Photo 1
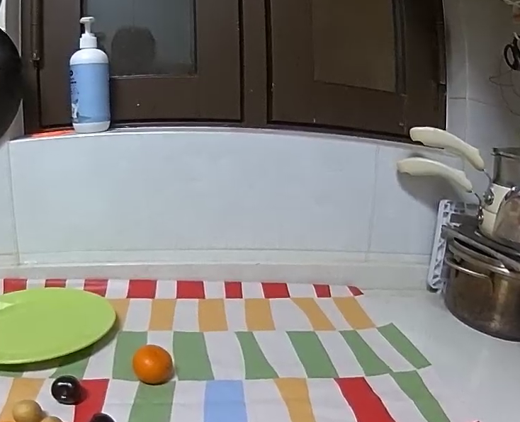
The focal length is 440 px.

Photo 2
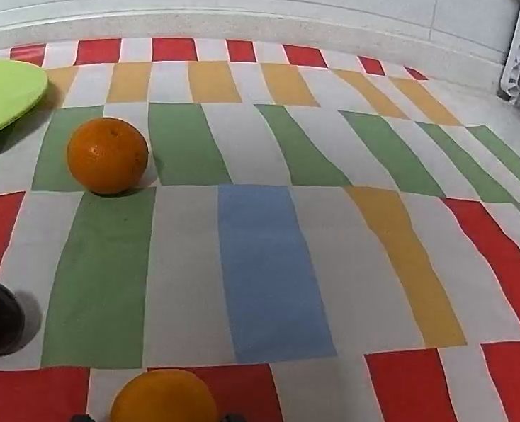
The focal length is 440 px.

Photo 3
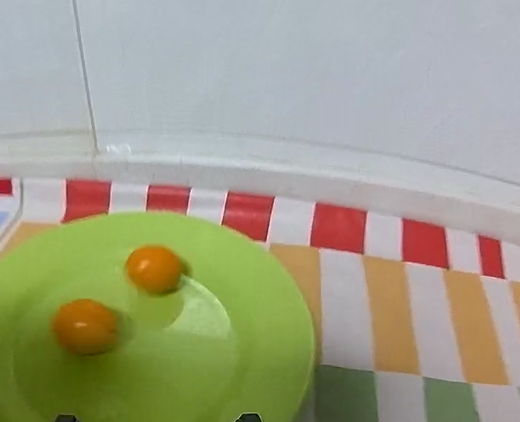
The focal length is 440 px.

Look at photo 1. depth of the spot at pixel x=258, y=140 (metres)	0.668
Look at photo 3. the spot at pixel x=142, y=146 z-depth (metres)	0.350
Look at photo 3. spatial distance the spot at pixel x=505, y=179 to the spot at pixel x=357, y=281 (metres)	0.177
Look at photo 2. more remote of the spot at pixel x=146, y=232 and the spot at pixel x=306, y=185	spot at pixel x=306, y=185
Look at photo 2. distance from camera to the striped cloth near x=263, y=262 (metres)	0.186
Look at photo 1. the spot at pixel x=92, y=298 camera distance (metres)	0.559
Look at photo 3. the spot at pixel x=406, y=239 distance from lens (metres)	0.343
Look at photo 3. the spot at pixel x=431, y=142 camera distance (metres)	0.337
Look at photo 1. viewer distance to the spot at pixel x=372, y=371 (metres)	0.466
